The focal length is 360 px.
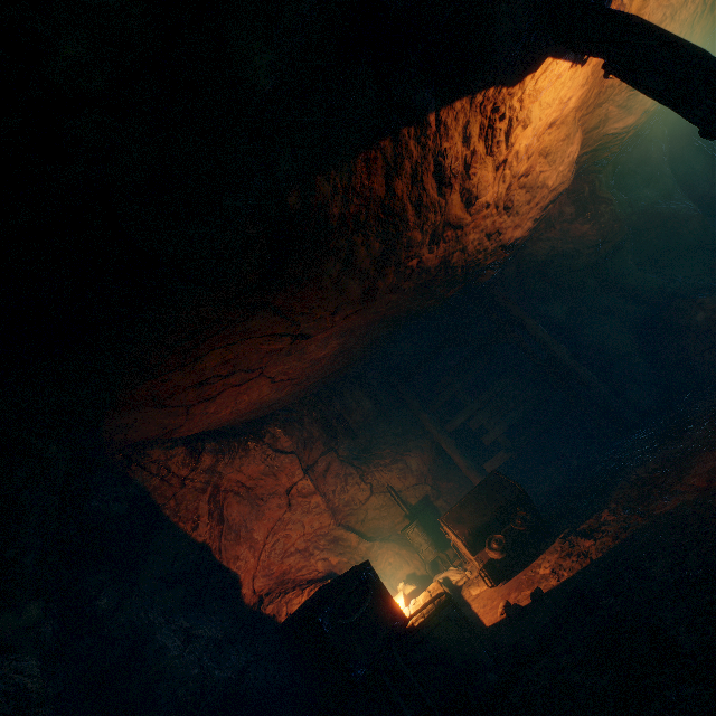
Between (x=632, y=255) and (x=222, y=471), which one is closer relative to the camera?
(x=222, y=471)

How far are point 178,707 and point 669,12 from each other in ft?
39.0

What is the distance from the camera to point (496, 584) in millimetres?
5801

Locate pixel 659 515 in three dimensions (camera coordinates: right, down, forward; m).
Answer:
(3.66, 1.91, 4.35)

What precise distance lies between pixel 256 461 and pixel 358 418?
129 inches

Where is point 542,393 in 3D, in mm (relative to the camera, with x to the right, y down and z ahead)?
(4390, 841, 8539)

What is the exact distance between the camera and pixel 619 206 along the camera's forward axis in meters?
9.12

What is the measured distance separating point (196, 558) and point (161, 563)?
2.18ft

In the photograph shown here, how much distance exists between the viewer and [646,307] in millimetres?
9047

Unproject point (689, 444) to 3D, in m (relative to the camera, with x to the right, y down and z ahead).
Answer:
(4.99, 1.30, 5.38)

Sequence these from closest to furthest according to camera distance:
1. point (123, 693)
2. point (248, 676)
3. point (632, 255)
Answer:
point (123, 693)
point (248, 676)
point (632, 255)

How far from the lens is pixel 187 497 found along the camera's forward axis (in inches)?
258

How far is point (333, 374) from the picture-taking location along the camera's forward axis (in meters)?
8.98

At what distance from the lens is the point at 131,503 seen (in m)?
5.44

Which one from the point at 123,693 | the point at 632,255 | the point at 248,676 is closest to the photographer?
the point at 123,693

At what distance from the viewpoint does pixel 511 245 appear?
7.19m

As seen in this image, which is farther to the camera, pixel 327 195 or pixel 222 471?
pixel 222 471

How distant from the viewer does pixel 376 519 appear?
9734mm

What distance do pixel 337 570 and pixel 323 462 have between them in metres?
2.51

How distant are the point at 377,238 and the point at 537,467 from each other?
8065mm

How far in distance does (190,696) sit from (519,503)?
5.69 m

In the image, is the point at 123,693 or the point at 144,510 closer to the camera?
the point at 123,693

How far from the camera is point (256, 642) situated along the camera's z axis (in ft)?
21.3
